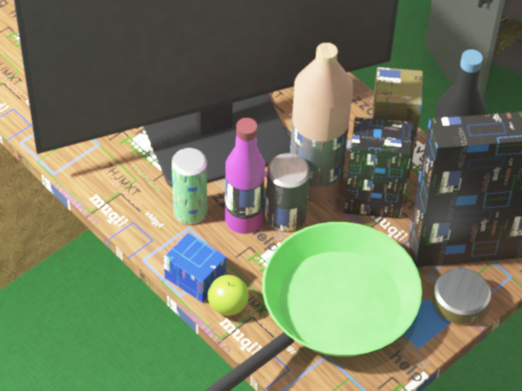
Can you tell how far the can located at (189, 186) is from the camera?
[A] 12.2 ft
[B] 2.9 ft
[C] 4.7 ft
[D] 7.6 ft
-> [D] 7.6 ft
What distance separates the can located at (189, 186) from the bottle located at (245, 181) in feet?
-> 0.3 ft
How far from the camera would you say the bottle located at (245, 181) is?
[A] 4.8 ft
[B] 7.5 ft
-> [B] 7.5 ft
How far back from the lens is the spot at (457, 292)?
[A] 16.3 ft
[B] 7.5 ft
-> [B] 7.5 ft
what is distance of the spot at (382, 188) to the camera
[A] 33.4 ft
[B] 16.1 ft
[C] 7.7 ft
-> [C] 7.7 ft
